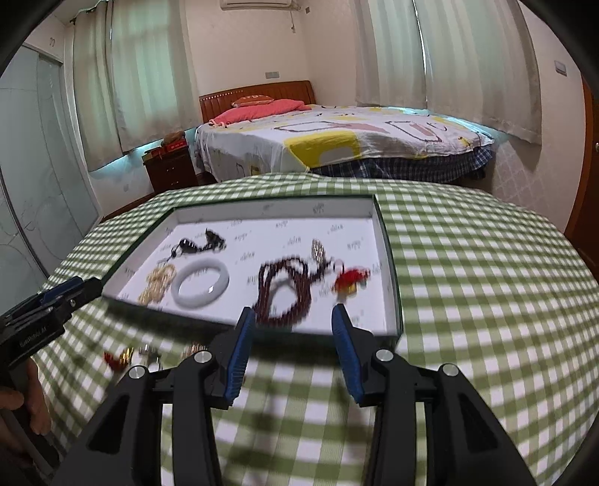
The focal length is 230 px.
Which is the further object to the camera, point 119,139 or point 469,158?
point 119,139

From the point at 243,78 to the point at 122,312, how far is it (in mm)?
2738

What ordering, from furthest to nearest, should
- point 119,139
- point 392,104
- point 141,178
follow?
1. point 141,178
2. point 119,139
3. point 392,104

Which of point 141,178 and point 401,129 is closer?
point 401,129

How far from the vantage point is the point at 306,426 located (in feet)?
0.39

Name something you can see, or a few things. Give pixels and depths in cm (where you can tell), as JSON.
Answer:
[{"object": "bed", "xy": [337, 146], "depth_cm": 54.7}, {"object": "white-lined tray", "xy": [387, 264], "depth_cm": 19.8}, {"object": "pale bangle", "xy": [200, 283]}]

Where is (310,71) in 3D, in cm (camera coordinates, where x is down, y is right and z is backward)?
(-230.4, 23.3, -215.2)

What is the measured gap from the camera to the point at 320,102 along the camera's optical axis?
7.624 ft

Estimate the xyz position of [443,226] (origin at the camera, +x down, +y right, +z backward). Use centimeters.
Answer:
(-4.3, 21.5, -27.2)

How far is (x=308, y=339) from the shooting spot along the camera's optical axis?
146 mm

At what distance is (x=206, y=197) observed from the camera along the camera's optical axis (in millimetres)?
453

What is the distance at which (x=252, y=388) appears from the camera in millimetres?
146

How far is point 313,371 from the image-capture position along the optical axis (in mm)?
153

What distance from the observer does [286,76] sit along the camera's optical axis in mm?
2143

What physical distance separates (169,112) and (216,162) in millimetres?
1250

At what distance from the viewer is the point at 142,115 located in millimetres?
1600

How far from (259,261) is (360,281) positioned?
11.5 cm

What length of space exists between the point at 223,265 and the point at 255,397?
0.15m
